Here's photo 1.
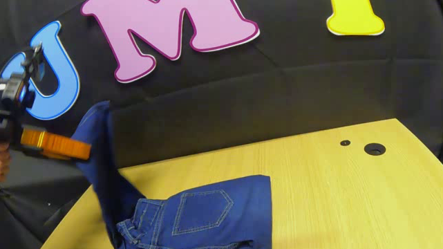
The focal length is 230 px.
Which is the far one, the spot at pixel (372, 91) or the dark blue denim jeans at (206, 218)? The spot at pixel (372, 91).
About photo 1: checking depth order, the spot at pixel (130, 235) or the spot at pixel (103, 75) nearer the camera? The spot at pixel (130, 235).
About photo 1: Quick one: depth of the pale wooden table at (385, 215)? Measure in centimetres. 24.5 centimeters.
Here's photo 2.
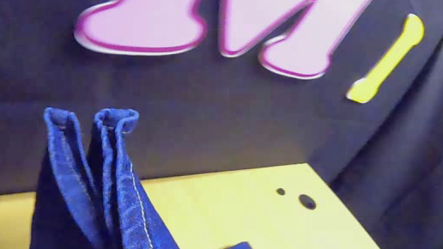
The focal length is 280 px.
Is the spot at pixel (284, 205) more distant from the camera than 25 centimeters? Yes.
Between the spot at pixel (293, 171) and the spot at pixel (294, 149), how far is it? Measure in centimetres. 13.1 centimeters.
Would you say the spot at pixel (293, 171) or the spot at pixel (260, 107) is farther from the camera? The spot at pixel (293, 171).
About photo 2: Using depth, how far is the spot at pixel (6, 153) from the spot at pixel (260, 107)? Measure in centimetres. 38.2 centimeters.
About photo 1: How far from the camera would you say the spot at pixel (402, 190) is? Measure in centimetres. 27.2 centimeters.
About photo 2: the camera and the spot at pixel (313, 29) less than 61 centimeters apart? Yes.
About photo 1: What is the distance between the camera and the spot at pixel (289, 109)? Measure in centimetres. 51.6 centimeters.
